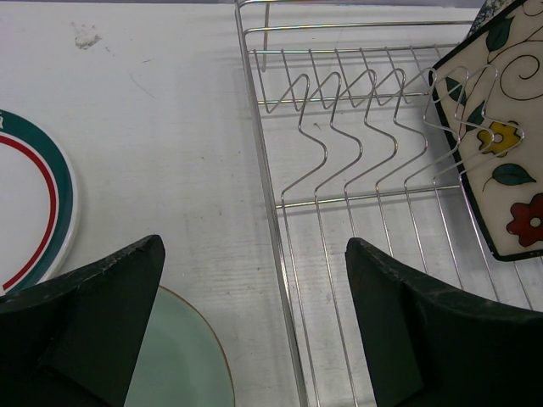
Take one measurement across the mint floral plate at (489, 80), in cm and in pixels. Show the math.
Real span ≈ 20.5 cm
Edge pixels: (487, 23), (487, 242)
Apparent span = 242 - 23 = 219 px
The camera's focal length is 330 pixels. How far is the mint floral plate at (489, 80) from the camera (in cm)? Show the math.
Depth = focal length × real span / apparent span = 330 × 20.5 / 219 = 30.9 cm
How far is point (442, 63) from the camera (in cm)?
34.5
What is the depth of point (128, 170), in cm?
31.9
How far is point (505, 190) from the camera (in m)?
0.293
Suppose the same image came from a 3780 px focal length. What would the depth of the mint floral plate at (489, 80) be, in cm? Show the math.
Depth = focal length × real span / apparent span = 3780 × 20.5 / 219 = 353.8 cm
